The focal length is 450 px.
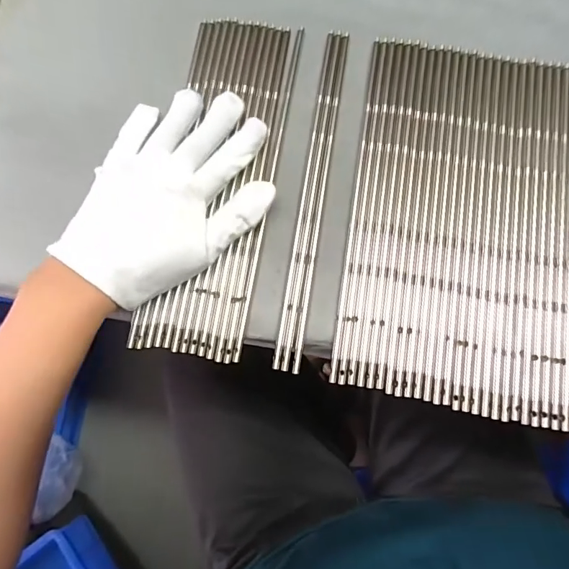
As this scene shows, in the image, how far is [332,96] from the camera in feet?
1.09

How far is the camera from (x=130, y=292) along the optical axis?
27.4cm

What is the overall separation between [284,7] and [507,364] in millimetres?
311

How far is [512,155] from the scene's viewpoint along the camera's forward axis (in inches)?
12.36

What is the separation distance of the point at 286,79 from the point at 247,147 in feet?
0.23

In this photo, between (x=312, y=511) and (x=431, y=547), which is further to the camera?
(x=312, y=511)

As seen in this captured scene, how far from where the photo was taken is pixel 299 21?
1.137ft

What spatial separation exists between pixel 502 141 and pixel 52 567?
0.96m

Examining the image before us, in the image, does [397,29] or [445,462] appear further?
[445,462]

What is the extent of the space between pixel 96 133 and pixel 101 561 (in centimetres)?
84.1

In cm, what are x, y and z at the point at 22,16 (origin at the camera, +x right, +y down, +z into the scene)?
(-21.1, -21.6, 36.4)

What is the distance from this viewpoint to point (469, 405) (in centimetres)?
28.3

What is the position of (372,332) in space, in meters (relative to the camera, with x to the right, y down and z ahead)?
(0.058, 0.031, 0.296)

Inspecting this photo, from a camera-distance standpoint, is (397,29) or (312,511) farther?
(312,511)

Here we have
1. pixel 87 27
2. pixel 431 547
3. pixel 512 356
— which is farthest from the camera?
pixel 87 27

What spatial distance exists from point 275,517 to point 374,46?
420mm

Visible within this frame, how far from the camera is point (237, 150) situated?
0.31m

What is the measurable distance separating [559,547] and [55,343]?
28.6cm

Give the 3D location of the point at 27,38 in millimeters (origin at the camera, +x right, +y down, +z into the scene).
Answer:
(-207, -197, 362)

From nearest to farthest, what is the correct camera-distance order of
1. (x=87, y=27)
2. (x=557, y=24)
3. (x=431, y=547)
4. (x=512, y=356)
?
(x=431, y=547) < (x=512, y=356) < (x=557, y=24) < (x=87, y=27)

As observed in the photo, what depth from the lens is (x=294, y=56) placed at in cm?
34.1

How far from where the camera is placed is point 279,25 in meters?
0.35

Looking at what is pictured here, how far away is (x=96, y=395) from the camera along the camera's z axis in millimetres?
1057
